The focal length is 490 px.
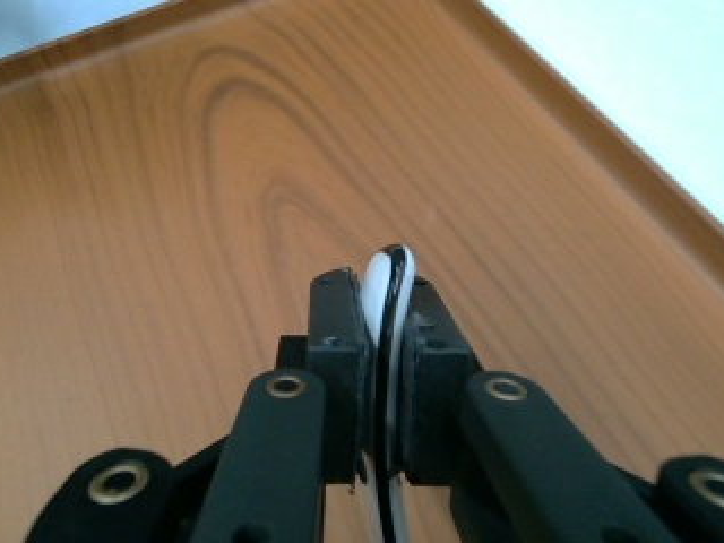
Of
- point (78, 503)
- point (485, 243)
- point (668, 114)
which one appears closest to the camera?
point (78, 503)

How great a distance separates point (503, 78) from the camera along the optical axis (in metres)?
0.218

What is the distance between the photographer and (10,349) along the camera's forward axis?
6.33 inches

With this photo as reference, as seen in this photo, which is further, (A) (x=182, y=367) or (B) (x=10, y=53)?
(B) (x=10, y=53)

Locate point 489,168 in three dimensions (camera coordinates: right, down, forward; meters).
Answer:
(0.049, -0.040, 0.194)

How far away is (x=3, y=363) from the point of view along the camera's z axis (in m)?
0.158

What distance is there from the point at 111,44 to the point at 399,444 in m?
0.245

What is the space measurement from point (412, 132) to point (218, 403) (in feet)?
0.427

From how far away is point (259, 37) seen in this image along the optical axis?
23.8 centimetres

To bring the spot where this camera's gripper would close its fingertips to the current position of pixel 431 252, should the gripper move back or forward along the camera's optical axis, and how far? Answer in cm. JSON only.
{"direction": "forward", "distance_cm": 6.4}

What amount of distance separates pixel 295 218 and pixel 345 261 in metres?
0.027

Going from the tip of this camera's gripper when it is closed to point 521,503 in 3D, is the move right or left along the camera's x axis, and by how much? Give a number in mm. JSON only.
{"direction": "right", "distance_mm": 18}

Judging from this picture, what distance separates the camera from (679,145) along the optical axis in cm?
20.1

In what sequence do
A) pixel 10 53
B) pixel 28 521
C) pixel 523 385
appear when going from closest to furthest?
pixel 523 385
pixel 28 521
pixel 10 53

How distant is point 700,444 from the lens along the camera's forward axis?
14.5 centimetres

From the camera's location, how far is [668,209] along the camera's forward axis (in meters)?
0.178

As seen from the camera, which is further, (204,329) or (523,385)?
(204,329)

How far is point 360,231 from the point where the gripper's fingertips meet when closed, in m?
0.072

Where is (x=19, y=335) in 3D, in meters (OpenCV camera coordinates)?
(-0.121, 0.023, 0.163)

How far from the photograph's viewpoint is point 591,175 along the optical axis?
191 millimetres

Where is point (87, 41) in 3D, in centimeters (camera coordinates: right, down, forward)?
(-13.5, -11.3, 22.9)

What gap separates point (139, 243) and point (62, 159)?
0.063 metres

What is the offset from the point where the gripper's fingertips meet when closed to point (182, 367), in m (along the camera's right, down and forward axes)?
(-0.058, 0.025, 0.044)

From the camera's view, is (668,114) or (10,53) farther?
(10,53)

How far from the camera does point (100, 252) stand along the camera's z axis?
7.07 inches

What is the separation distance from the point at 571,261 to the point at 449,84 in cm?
9.5
